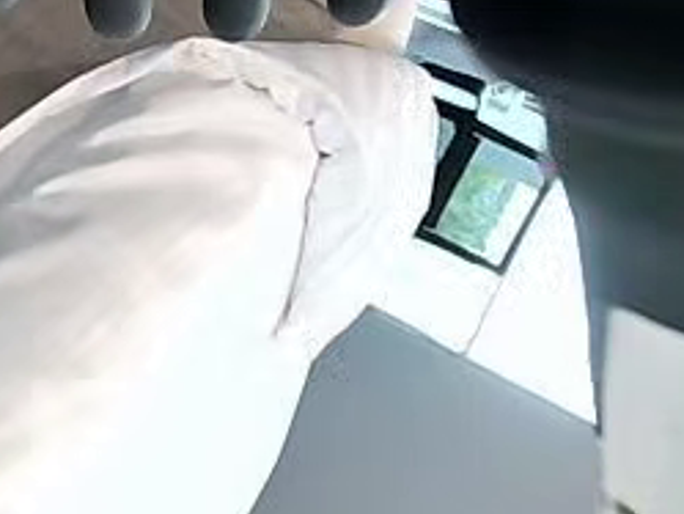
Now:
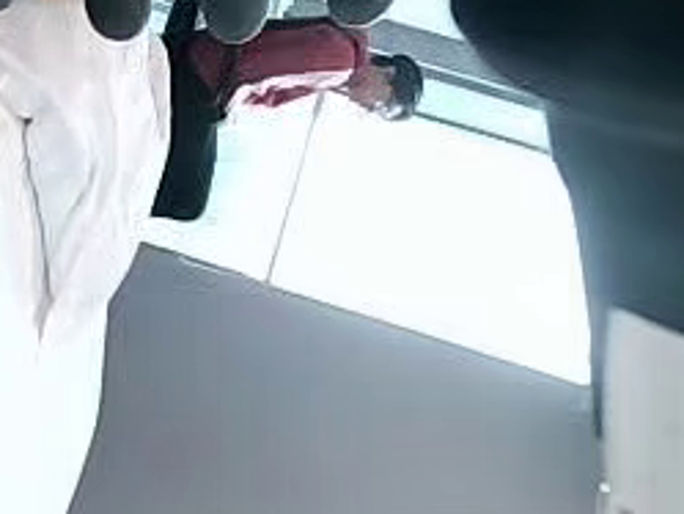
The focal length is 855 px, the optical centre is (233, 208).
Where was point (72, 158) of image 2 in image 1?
[356, 195]
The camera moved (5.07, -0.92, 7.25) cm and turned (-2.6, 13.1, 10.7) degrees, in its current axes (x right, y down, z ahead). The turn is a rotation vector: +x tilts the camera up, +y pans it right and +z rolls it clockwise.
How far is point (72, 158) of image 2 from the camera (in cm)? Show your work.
Match in image 1: (356, 195)
Lens distortion: small
With the camera's turn undone = (356, 195) rotated by (2.6, -13.1, -10.7) degrees = (152, 152)
Shift in x = 152 - 72 = 80 px
Pixels from centre = 152 - 233 = -81 px
Depth = (focal length * move right - pixels from centre * move ahead) / shift = (855 * 5.07 - (-81) * 7.25) / 80 = (4334.85 - (-587.25)) / 80 = 4922.1 / 80 = 61.5 cm
